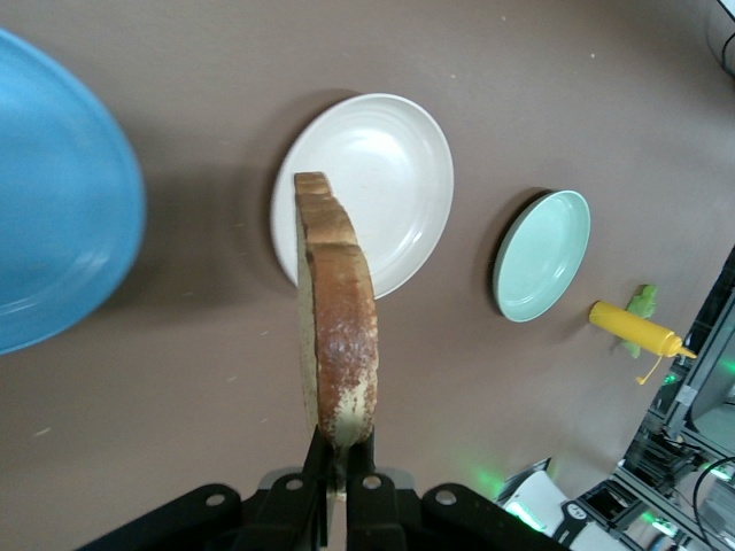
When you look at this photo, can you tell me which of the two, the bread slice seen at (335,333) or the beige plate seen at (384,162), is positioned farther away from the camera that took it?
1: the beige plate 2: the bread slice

1

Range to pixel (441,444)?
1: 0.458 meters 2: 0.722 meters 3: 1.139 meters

2

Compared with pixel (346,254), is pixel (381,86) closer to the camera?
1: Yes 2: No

2

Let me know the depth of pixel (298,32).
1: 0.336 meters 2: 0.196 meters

1

